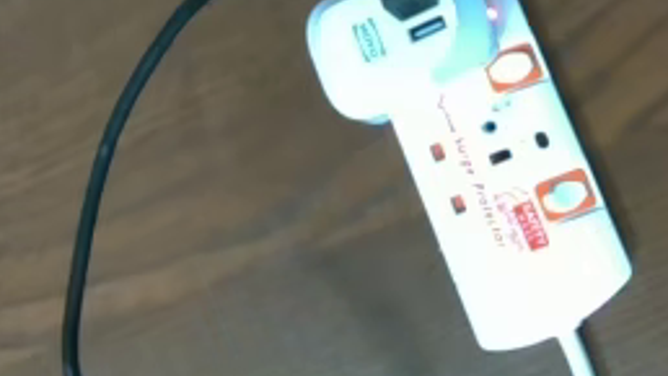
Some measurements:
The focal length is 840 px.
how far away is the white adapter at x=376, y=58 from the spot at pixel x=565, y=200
Just about 3.6 inches.

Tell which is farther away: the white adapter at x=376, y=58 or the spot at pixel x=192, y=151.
The more distant is the spot at pixel x=192, y=151.

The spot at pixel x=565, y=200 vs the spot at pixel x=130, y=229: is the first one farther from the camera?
Nope.

